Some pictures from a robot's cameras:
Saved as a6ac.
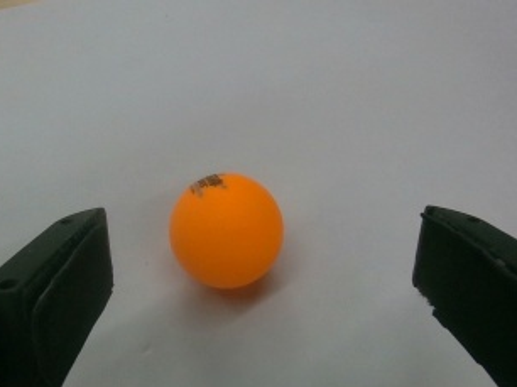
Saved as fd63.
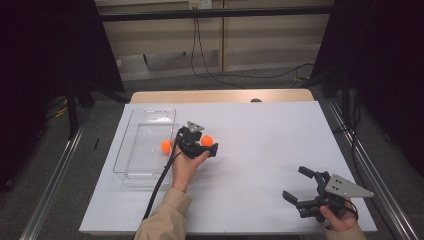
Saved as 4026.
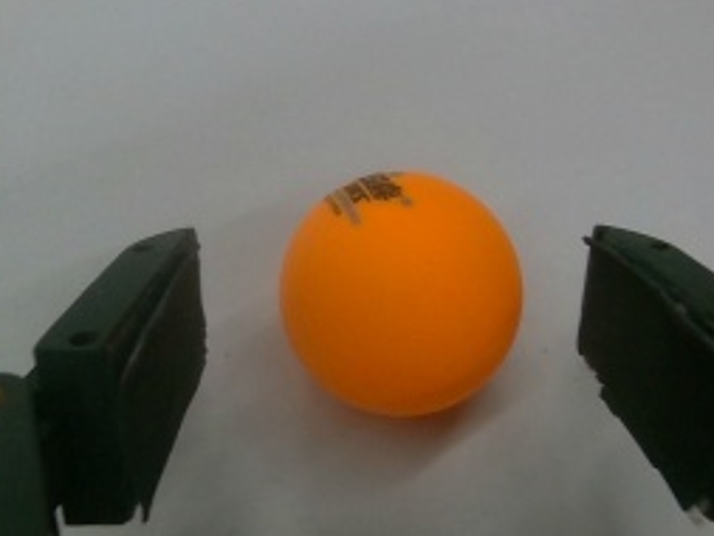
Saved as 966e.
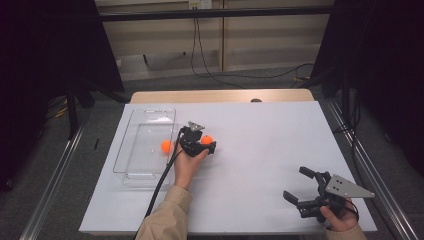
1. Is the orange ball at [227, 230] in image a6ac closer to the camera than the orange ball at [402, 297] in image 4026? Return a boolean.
false
